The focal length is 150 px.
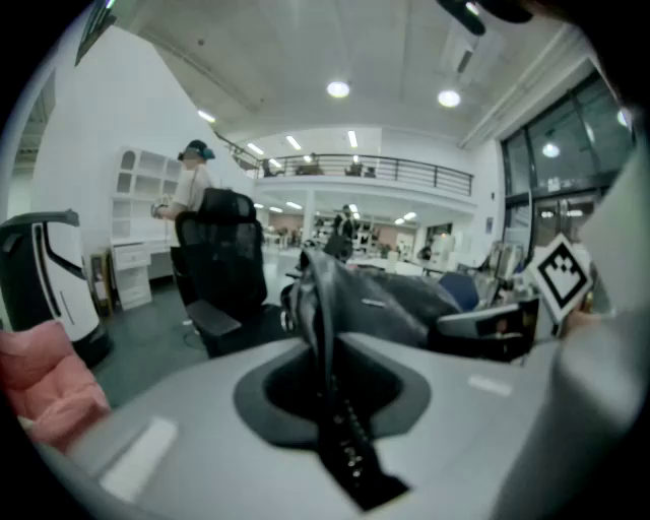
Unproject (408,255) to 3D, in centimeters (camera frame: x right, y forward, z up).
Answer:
(315.9, 543.0, 17.0)

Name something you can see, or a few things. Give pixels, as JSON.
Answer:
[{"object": "person", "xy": [192, 189]}, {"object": "bag", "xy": [391, 303]}]

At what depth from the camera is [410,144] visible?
3700 millimetres

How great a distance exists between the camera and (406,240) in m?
5.400

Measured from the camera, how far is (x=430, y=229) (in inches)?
202.01

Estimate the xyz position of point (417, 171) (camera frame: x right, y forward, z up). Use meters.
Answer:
(2.756, 3.812, 2.672)

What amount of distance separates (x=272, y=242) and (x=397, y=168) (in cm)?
495.8

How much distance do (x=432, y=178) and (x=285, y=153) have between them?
16.539ft

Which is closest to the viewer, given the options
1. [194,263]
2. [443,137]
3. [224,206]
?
[194,263]

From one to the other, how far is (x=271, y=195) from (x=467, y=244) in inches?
266.69

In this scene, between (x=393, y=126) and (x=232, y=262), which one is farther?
(x=393, y=126)

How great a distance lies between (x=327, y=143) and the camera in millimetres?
4429

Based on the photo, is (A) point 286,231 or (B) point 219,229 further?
(A) point 286,231

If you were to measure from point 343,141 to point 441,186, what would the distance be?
11.097ft

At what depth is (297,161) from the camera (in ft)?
15.327

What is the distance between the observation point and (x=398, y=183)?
3884 mm

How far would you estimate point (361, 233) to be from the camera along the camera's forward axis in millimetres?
4716

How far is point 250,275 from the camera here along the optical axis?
0.842 m
